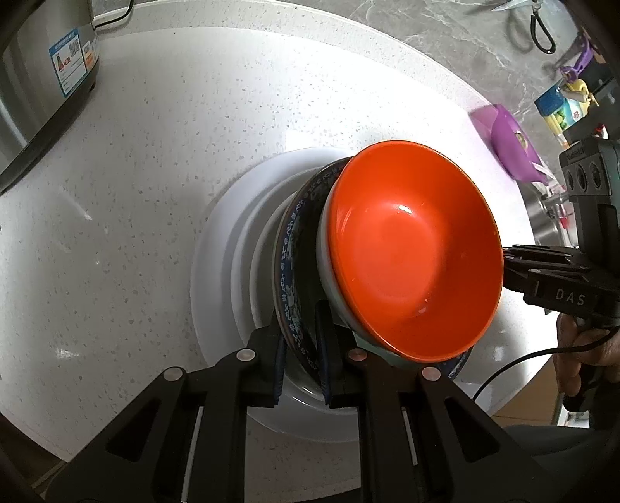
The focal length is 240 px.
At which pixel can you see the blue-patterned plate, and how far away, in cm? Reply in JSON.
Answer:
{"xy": [289, 267], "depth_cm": 9.9}

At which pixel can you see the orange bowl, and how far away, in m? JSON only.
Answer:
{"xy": [414, 251], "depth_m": 0.133}

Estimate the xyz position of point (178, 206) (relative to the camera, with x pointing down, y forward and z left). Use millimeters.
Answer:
(-25, 116, 70)

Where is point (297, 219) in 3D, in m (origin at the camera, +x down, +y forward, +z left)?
(-0.015, 0.106, 0.004)

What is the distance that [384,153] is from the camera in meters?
0.11

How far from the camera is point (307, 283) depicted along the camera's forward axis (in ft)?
0.35

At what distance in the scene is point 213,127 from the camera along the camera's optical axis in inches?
5.42

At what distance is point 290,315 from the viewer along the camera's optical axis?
0.09 metres

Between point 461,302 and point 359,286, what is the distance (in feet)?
0.21

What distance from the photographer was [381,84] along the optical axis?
0.24 m

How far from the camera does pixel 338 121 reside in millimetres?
178

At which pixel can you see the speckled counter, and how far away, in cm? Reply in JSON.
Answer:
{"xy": [154, 155], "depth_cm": 11.8}

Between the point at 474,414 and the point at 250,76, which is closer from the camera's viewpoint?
the point at 474,414

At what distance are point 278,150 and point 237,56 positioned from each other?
0.15m

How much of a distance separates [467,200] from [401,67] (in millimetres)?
333

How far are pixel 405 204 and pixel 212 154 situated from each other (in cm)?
12.1

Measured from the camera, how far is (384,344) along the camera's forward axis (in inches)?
3.34

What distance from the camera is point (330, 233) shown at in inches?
3.49

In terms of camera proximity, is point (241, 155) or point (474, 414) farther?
point (241, 155)

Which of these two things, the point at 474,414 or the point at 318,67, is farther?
the point at 318,67
